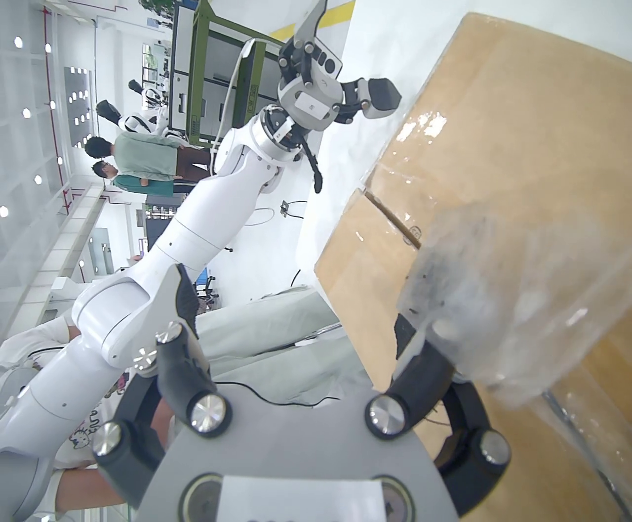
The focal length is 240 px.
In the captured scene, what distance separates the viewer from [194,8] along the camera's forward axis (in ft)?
3.870

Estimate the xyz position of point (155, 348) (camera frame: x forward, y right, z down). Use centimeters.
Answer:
(7.9, -5.2, 3.2)

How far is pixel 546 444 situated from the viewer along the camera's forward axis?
0.336 feet

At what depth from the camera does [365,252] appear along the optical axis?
0.660ft

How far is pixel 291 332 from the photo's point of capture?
2.382 ft

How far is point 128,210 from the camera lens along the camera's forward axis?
481.2 centimetres

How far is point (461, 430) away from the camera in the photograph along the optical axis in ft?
0.218

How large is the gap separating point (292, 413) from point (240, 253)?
3.132 metres

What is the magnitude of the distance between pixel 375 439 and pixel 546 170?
0.129 m

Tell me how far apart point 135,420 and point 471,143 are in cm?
18.6

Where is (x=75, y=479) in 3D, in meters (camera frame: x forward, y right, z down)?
(0.418, -0.483, 0.469)

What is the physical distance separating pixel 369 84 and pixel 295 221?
1.673 meters

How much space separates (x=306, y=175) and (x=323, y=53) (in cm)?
148.8

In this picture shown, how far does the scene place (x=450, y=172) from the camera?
13.3 centimetres

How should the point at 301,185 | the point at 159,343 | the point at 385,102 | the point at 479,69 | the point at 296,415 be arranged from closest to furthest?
1. the point at 296,415
2. the point at 159,343
3. the point at 479,69
4. the point at 385,102
5. the point at 301,185

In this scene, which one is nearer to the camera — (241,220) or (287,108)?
(287,108)

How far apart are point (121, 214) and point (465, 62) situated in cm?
622.2

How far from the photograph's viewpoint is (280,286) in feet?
7.184

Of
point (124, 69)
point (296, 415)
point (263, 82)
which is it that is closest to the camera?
point (296, 415)

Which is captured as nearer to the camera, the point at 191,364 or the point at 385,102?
the point at 191,364

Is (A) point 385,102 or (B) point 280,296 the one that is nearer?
(A) point 385,102

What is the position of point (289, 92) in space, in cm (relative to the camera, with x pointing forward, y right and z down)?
(25.6, -2.1, -18.0)

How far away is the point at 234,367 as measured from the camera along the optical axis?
2.043ft
